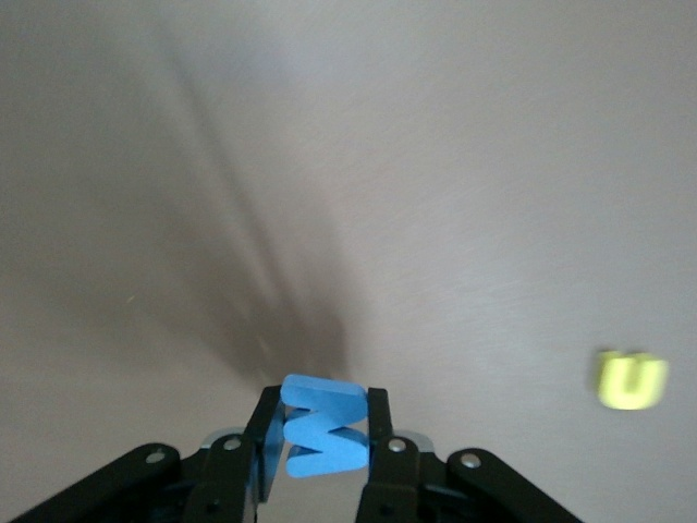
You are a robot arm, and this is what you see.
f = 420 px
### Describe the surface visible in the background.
It is a plain, smooth, greyish surface with soft shadows on it.

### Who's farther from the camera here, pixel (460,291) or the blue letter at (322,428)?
pixel (460,291)

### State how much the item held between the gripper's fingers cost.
I can't tell its cost from a photo.

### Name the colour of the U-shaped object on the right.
Yellow

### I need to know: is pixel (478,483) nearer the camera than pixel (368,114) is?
yes

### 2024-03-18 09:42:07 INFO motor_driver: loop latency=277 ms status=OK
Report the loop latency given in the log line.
277 ms

